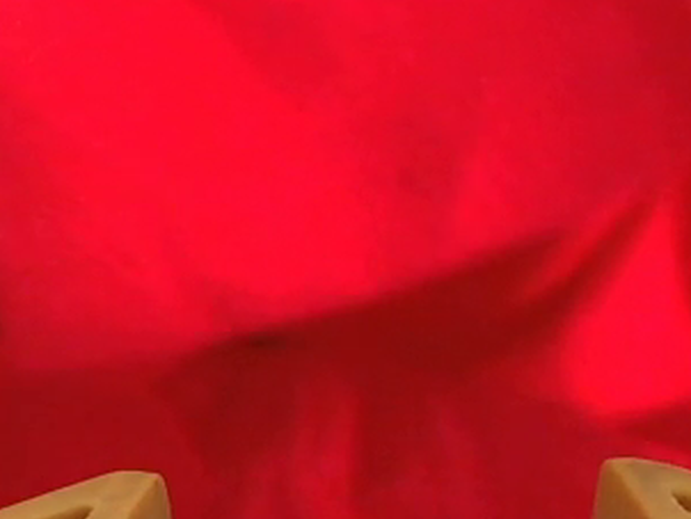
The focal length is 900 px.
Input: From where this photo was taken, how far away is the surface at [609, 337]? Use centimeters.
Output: 11.9
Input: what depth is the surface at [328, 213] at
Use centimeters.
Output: 10.0
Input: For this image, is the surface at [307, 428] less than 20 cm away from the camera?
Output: yep
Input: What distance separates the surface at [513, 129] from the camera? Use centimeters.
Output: 9.3
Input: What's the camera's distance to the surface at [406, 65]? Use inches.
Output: 3.7
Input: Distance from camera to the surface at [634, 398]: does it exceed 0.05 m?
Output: yep
